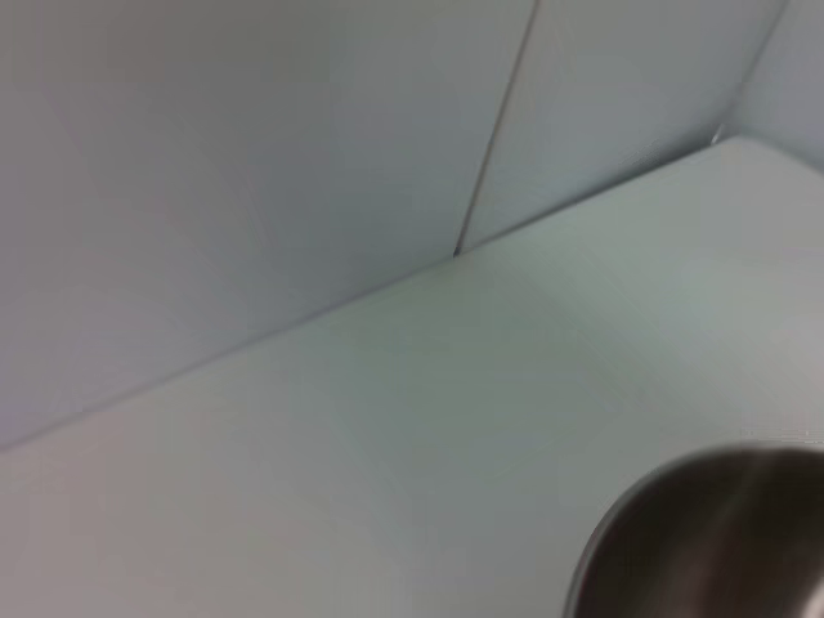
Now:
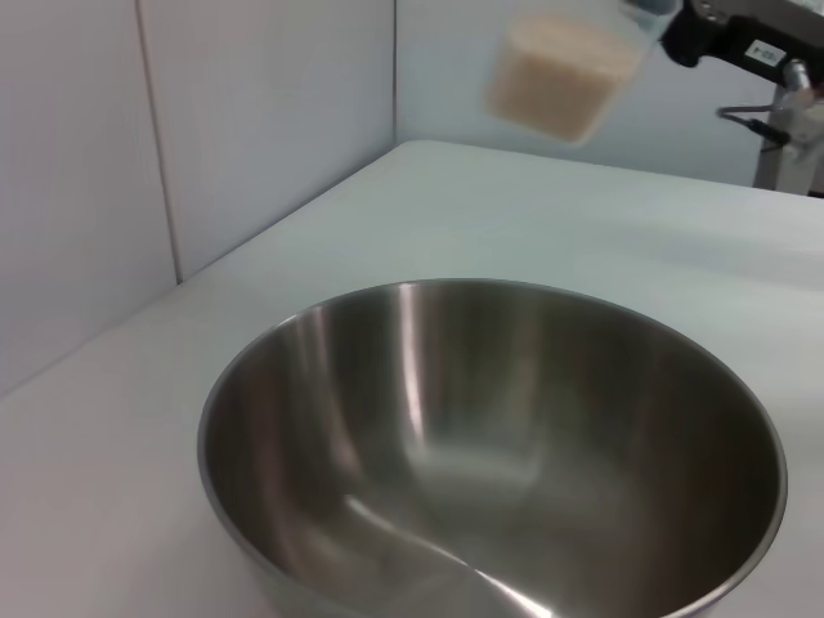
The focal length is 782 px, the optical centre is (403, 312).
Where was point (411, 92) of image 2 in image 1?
[769, 82]
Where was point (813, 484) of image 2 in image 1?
out of view
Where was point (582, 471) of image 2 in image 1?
out of view
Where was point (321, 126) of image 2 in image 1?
[664, 102]
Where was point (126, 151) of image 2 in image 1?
[472, 96]
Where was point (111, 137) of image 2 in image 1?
[465, 76]
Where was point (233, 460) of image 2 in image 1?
out of view
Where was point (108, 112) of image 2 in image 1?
[475, 45]
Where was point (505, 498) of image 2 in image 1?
out of view
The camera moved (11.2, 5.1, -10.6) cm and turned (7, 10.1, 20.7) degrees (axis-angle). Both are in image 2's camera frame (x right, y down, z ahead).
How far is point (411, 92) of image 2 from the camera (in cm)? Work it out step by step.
In image 1: (769, 82)
Lens distortion: small
With the camera's turn undone = (769, 82) rotated by (-7, -10.1, -20.7) degrees = (528, 110)
Parallax in x = 528 - 411 = 117 px
Pixels from centre = 528 - 403 = 125 px
Depth = (focal length * move right - pixels from centre * move ahead) / parallax = (782 * 11.2 - 125 * (-10.6)) / 117 = (8758.4 - (-1325)) / 117 = 10083.4 / 117 = 86.2 cm
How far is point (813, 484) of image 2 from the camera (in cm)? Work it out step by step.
In image 1: out of view, so can't triangulate
Depth: about 40.4 cm
